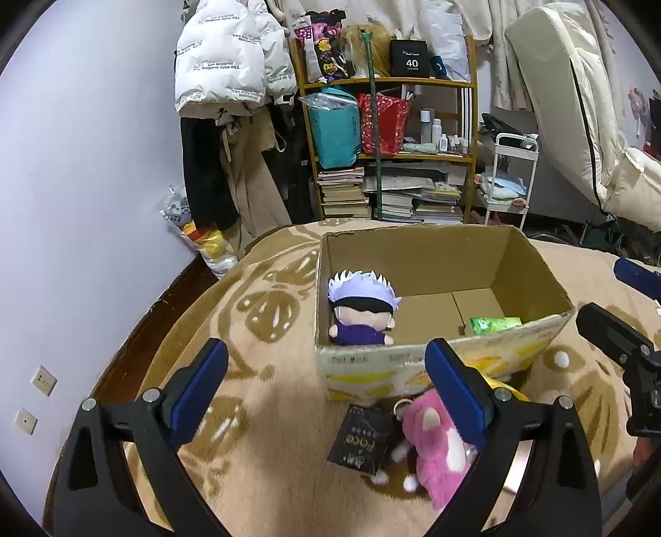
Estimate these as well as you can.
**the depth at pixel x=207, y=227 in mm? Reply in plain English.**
The distance between the lens and pixel x=207, y=227 is 957 mm.

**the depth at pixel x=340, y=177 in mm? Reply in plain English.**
Pixel x=340, y=177 sits 1003 mm from the camera.

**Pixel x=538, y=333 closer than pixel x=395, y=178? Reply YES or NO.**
YES

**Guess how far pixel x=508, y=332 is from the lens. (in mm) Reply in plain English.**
Pixel x=508, y=332 sits 154 mm from the camera.

